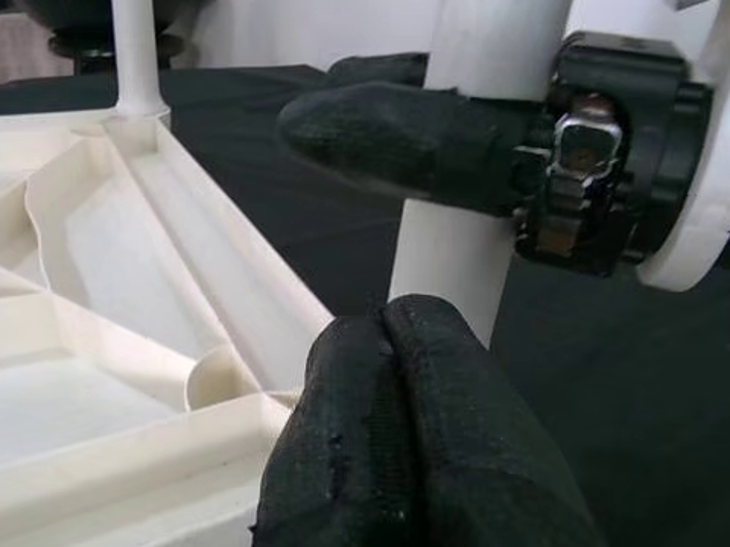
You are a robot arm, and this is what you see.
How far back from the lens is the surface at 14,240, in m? approximately 0.350 metres
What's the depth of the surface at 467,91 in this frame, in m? approximately 0.156 metres
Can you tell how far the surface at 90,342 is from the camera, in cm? approximately 27.6 centimetres
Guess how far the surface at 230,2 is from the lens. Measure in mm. approximately 1105 millimetres
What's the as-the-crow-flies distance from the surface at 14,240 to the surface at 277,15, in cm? approximately 75.7 centimetres
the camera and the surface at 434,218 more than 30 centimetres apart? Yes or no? no
